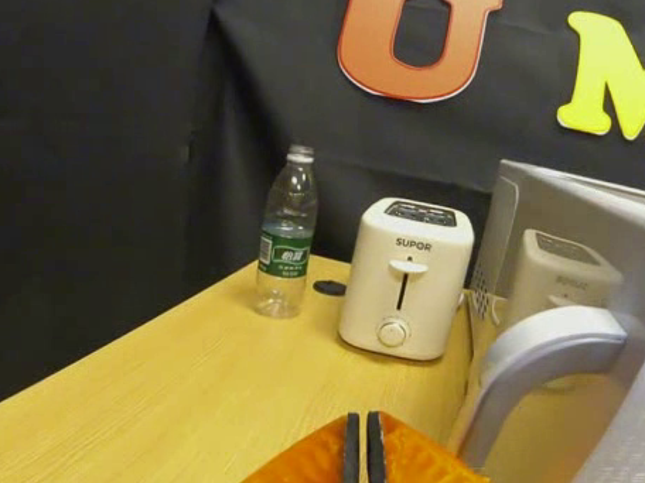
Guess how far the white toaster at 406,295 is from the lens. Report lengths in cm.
42.2 cm.
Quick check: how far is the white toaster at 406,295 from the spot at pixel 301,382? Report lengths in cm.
13.4 cm.
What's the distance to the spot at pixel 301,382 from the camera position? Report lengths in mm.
386 mm.
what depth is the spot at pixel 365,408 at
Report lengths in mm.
352 mm.
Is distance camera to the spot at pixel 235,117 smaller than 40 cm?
No.
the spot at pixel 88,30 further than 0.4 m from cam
Yes.
